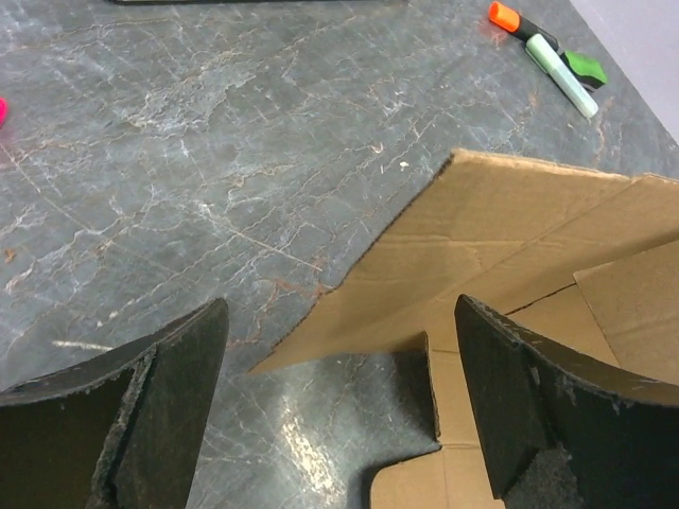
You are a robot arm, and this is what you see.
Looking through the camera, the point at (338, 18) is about 14.3 inches away.
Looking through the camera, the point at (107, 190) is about 8.8 inches away.
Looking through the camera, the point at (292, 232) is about 10.3 inches away.
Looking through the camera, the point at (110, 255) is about 8.3 inches away.
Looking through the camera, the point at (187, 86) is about 10.6 inches away.
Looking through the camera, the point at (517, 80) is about 18.1 inches away.
